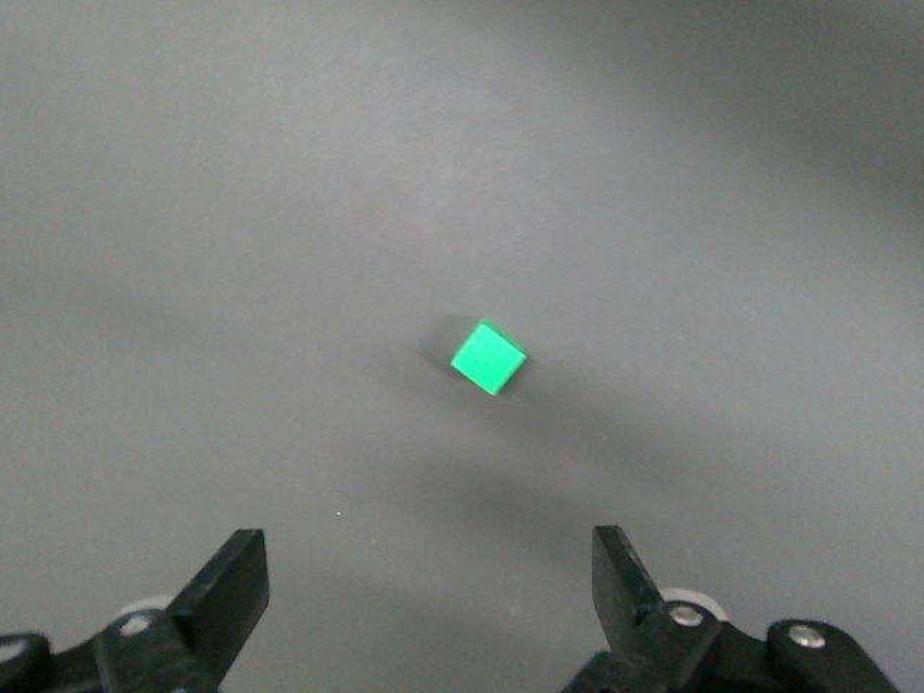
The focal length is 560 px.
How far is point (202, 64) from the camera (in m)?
0.37
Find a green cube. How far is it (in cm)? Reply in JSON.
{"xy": [488, 357], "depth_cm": 38.1}
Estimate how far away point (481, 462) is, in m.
0.42
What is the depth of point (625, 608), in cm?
11.8
